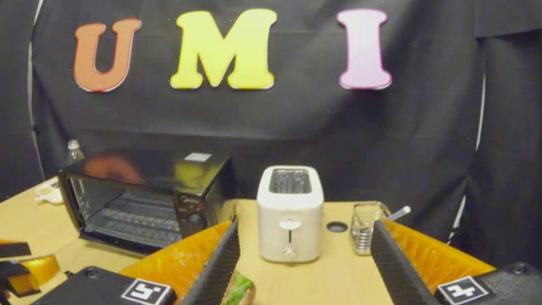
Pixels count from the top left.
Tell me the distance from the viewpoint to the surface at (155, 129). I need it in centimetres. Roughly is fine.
About 91 centimetres
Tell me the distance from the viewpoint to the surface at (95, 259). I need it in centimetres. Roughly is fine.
About 45 centimetres
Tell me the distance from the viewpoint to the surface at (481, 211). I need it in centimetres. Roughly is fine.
About 74 centimetres
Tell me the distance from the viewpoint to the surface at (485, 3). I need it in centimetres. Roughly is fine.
About 56 centimetres
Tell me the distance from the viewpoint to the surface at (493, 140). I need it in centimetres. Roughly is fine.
About 69 centimetres
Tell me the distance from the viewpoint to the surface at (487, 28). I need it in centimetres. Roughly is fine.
About 60 centimetres
